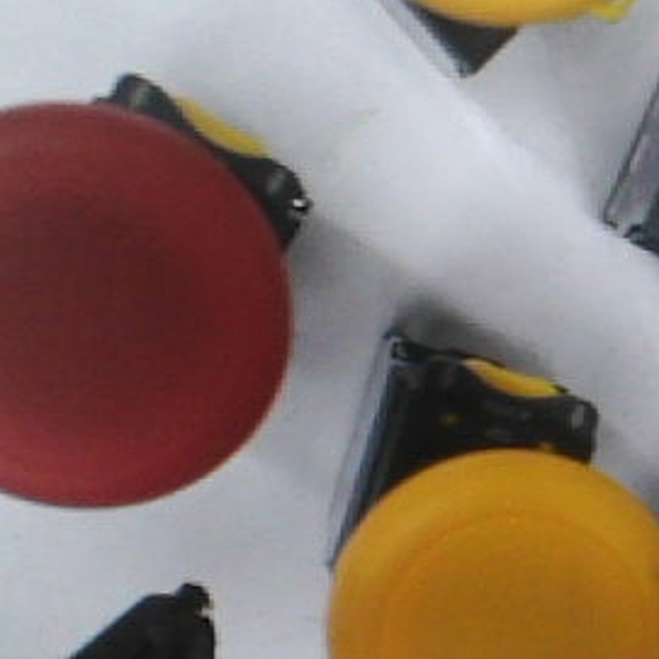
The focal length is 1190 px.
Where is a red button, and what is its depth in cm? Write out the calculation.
Pixel: (79, 305)
Endpoints: (76, 105), (76, 504)
Apparent size = 504 - 105 = 399 px
Real size ≈ 3.7 cm
Distance from the camera = focal length × real size / apparent size = 1190 × 3.7 / 399 = 11.0 cm
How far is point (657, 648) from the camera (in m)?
0.126
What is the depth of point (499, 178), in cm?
19.0
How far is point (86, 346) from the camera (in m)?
0.111
